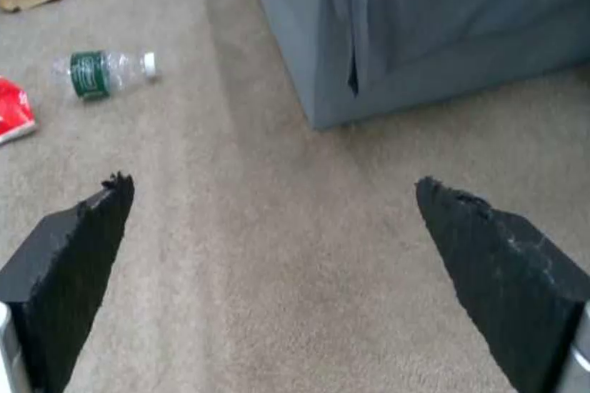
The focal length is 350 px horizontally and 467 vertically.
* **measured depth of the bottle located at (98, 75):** 62.6 cm
